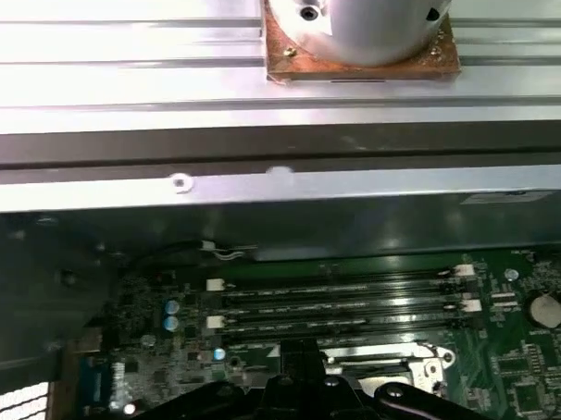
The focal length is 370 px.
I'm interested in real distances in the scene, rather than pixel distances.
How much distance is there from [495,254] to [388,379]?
4.28 inches

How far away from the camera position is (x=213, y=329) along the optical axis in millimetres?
206

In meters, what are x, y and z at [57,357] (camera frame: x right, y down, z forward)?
(-0.108, 0.072, 0.176)

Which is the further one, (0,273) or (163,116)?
(163,116)

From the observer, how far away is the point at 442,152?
0.292 feet

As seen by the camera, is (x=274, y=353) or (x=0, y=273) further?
(x=274, y=353)

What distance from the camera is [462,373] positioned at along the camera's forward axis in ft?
0.71

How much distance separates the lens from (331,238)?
187 millimetres

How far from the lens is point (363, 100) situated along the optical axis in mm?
287

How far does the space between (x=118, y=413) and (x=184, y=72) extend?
23.5 centimetres

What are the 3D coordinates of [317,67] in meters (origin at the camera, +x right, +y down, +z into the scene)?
(0.028, -0.110, 0.285)

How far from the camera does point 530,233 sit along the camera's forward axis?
0.20m

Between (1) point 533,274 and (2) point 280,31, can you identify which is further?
(2) point 280,31

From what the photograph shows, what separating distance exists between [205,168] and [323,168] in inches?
1.08

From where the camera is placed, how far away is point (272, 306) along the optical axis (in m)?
0.22

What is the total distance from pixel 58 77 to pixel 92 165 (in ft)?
0.82

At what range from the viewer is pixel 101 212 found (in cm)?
8.6

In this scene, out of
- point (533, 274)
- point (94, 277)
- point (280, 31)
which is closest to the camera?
point (94, 277)

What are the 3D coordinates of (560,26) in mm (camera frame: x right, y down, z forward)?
(245, -161, 321)

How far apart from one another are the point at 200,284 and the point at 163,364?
4.9cm

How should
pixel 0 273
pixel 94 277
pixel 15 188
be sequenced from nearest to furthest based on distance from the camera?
pixel 15 188 < pixel 0 273 < pixel 94 277

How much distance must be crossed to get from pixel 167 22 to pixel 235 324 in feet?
0.80

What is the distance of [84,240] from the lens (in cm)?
14.6
